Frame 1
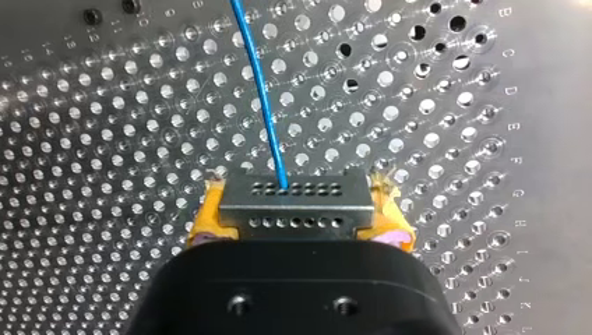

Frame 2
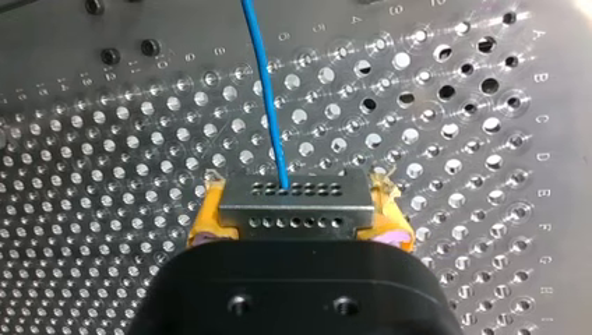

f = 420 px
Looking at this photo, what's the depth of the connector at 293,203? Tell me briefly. 11.4 centimeters or so.
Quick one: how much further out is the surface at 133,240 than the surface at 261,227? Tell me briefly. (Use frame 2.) That's about 20.6 centimeters.
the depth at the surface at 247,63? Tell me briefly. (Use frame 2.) The camera is 24.3 centimeters from the surface at 247,63.
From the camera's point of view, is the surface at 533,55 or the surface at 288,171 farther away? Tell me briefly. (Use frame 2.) The surface at 288,171, I'd say.
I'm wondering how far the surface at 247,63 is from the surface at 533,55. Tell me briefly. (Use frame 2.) It comes to 14.8 centimeters.
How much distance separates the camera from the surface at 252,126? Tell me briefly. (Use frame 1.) It's about 27.5 centimeters away.
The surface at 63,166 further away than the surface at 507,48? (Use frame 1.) yes
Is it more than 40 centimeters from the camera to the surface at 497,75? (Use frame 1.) no
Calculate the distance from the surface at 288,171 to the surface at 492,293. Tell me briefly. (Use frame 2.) Around 14.4 centimeters.
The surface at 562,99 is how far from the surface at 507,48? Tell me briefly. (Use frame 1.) Just about 4.0 centimeters.
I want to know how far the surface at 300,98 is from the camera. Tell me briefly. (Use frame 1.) Roughly 25.8 centimeters from the viewpoint.
